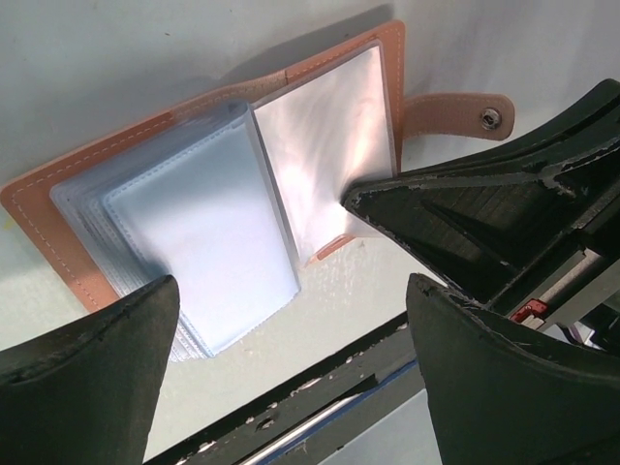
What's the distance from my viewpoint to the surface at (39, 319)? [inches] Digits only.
5.9
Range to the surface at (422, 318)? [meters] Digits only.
0.130
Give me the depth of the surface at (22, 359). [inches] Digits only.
2.9
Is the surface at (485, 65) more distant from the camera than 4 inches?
Yes.
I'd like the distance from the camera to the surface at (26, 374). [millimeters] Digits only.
65
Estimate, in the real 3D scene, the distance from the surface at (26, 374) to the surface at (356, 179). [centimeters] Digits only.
15.9
